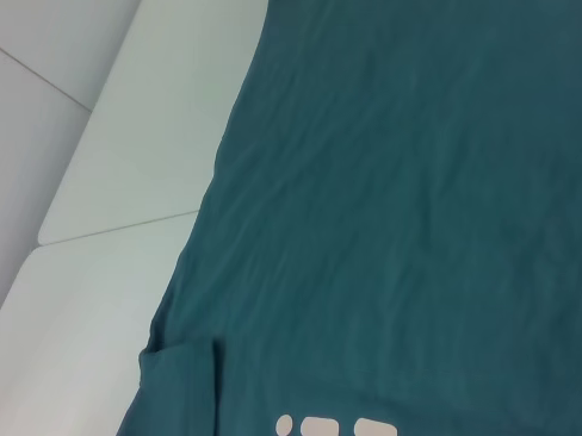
(1) hey which is further back, point x=135, y=191 or the shirt at x=451, y=150
a. point x=135, y=191
b. the shirt at x=451, y=150
Solution: a
(2) How far into the scene is point x=434, y=184, counting from the camera?
a. 29cm
b. 46cm
c. 18cm
Solution: b
(3) Let me know the depth of point x=423, y=416.
a. 39cm
b. 10cm
c. 5cm
d. 20cm
Solution: a
(4) closer to camera: point x=1, y=74 or point x=132, y=388?
a. point x=1, y=74
b. point x=132, y=388
Solution: b
